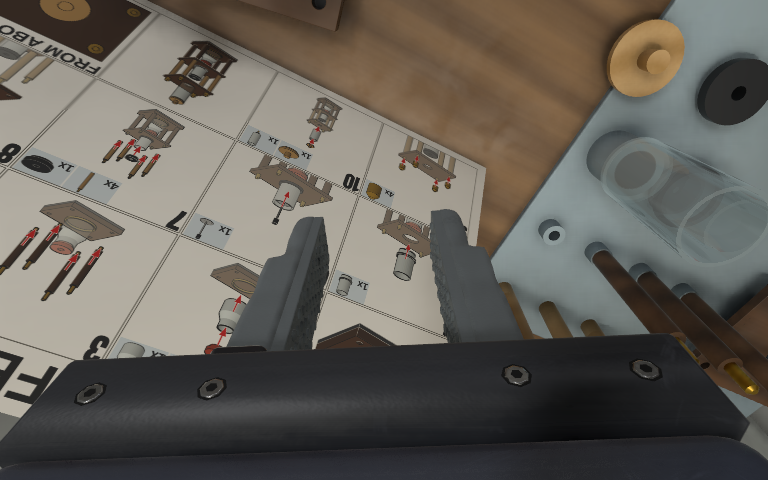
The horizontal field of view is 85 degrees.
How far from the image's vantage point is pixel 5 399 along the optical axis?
0.202m

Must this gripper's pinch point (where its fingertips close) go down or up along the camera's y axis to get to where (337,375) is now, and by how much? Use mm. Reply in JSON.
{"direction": "down", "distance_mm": 24}

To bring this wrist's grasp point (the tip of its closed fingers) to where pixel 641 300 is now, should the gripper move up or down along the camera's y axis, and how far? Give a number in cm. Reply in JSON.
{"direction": "down", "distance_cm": 5.3}

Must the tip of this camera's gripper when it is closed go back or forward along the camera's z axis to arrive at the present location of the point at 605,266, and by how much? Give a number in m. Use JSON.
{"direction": "forward", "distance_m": 0.251}

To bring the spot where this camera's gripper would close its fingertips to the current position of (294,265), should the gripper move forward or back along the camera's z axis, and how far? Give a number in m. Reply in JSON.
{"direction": "back", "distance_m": 0.036}

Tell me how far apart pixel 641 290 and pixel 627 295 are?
0.012m

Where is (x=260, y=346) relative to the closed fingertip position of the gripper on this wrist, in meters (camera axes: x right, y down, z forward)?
(-0.025, 0.025, -0.071)

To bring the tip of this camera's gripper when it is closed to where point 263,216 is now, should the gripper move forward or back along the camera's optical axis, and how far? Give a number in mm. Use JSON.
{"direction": "forward", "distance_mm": 134}

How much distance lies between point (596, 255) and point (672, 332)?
122mm

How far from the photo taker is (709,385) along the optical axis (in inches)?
2.56

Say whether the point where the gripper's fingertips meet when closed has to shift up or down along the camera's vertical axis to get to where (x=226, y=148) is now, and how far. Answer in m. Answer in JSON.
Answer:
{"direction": "up", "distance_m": 0.066}

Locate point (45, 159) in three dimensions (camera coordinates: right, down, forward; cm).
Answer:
(-20.7, -4.9, 25.9)

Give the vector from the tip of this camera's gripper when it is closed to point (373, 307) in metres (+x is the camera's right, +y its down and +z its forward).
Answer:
(-0.005, 0.049, 0.134)

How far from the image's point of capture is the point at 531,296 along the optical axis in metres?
0.481

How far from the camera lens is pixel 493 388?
6.7 centimetres

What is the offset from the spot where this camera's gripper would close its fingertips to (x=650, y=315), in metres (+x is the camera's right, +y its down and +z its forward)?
(0.220, 0.063, 0.182)

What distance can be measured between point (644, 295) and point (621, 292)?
2.1 cm

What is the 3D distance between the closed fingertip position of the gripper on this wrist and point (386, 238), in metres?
0.165

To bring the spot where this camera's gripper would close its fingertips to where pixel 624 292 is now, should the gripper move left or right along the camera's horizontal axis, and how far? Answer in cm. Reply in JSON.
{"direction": "right", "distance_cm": 21.8}

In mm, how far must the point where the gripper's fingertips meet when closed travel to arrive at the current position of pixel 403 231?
175
